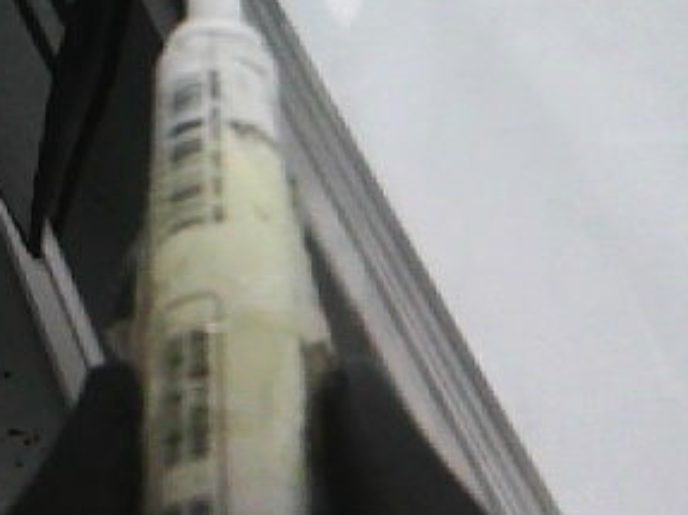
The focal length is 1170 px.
point x=310, y=235 vs point x=363, y=473 farther: Point x=310, y=235.
point x=576, y=159 camera distance: 0.246 meters.
foreground pick, point x=487, y=49 vs point x=224, y=106: Point x=224, y=106.
